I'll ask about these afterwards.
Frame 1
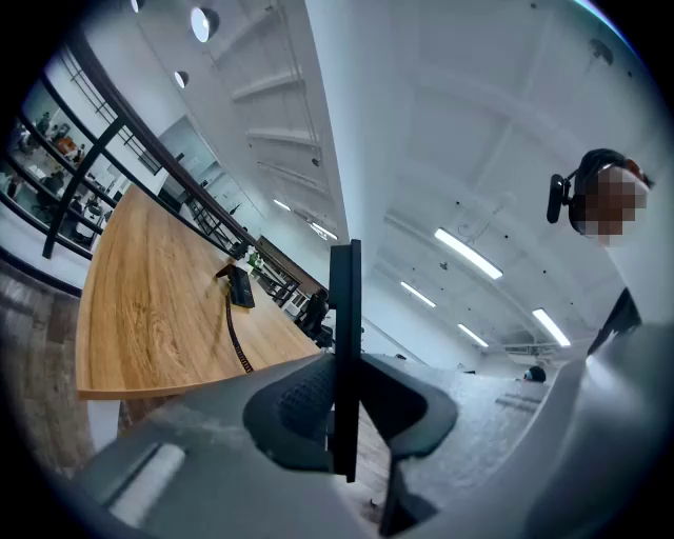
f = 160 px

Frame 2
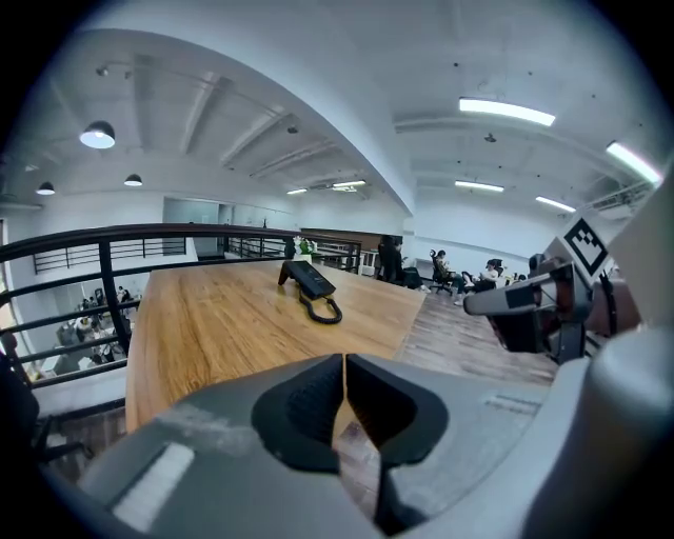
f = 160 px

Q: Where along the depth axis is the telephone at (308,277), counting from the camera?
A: The telephone at (308,277) sits about 0.58 m away.
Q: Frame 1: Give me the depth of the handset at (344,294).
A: That's 0.11 m.
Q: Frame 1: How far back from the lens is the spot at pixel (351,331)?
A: Maybe 0.10 m.
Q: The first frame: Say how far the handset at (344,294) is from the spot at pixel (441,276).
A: Straight line: 4.74 m.
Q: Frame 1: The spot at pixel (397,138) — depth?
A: 2.03 m or so.
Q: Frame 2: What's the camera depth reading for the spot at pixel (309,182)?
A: It's about 5.77 m away.
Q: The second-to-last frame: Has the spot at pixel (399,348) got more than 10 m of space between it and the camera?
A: no
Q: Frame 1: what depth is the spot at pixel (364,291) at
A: 5.62 m from the camera.
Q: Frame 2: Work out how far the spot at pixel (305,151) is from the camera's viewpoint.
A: About 3.93 m from the camera.
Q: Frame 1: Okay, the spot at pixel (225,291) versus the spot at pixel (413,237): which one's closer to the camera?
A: The spot at pixel (225,291) sits closer.
